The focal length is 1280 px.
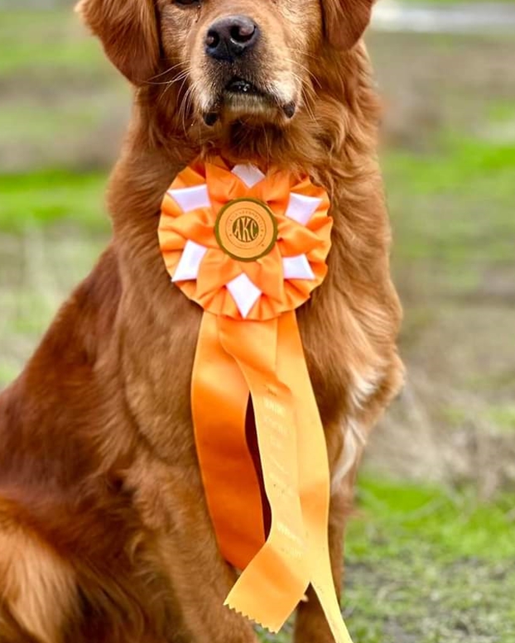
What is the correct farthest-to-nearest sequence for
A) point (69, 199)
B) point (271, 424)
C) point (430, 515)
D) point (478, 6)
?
point (478, 6) → point (69, 199) → point (430, 515) → point (271, 424)

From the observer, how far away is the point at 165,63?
347cm

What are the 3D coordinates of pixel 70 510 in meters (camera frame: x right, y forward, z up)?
(-0.53, 3.67, -0.54)

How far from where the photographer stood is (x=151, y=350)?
11.2 feet

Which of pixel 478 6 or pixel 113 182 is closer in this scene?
pixel 113 182

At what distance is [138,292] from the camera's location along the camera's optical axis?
11.4 ft

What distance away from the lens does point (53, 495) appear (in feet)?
12.1

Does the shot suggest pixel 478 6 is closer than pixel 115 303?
No

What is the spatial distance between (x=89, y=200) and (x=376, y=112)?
24.3 feet

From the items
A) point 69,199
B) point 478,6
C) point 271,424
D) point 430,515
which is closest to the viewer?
point 271,424

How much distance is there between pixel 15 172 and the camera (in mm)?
11852

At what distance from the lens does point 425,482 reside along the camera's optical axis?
18.7ft

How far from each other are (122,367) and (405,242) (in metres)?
5.37

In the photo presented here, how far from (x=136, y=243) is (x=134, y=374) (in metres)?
0.36

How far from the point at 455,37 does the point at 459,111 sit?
8.68ft

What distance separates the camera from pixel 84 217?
1033cm

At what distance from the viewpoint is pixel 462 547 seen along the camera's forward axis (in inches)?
198

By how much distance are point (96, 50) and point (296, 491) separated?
12.8 metres

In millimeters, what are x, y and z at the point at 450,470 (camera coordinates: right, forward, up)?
(834, 5592, -645)

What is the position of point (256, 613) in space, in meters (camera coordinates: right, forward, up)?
(0.00, 3.36, -0.76)

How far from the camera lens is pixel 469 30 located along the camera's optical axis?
14846 mm

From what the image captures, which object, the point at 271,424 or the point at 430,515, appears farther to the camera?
the point at 430,515

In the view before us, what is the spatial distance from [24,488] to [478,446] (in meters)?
2.46
